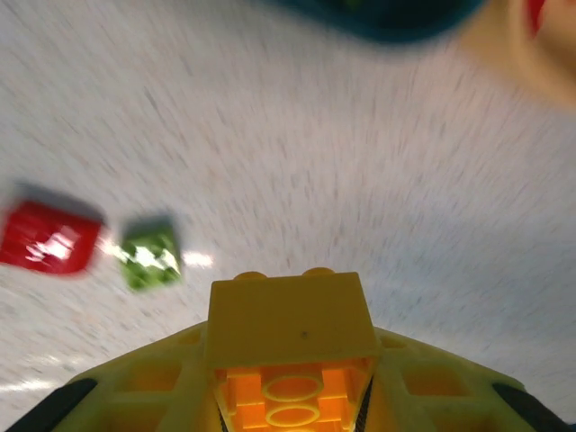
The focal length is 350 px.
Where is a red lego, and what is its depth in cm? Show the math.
Location: (50, 240)
Endpoints: (39, 271), (58, 210)
Size in the image = √((58 - 39)² + (271 - 210)²) = 64 px
Physical size ≈ 3.5 cm
Distance from the camera = focal length · physical size / size in the image = 350 · 3.5 / 64 = 19.1 cm
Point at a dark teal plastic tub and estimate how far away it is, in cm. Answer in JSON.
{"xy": [418, 18], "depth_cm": 15.7}
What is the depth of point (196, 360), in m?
0.07
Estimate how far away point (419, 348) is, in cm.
7.4
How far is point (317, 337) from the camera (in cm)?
6.8
